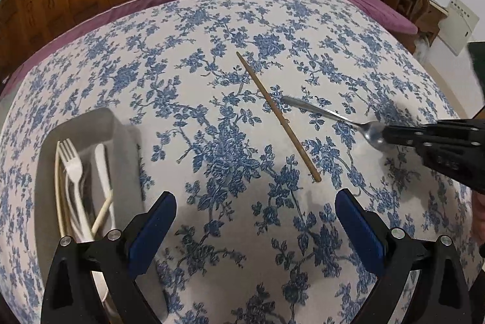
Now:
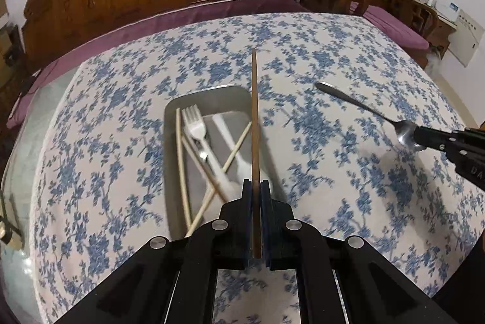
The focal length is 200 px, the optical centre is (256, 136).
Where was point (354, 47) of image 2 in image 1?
[320, 26]
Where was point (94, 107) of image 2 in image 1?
[23, 129]
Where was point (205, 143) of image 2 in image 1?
[78, 189]
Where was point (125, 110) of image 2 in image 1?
[39, 135]
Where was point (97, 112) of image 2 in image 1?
[23, 136]
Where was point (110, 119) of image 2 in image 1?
[29, 145]
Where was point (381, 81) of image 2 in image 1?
[356, 74]
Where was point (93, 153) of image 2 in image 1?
[17, 185]
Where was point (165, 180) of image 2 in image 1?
[38, 238]
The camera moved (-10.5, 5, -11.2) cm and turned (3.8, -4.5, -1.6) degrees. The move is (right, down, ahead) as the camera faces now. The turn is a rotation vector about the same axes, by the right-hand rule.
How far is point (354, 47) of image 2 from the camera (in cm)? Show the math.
In image 1: (320, 26)
Lens distortion: too large to triangulate
Estimated depth ≈ 45.6 cm
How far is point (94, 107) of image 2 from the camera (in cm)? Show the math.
In image 1: (23, 129)
Lens distortion: too large to triangulate
Estimated depth ≈ 33.6 cm
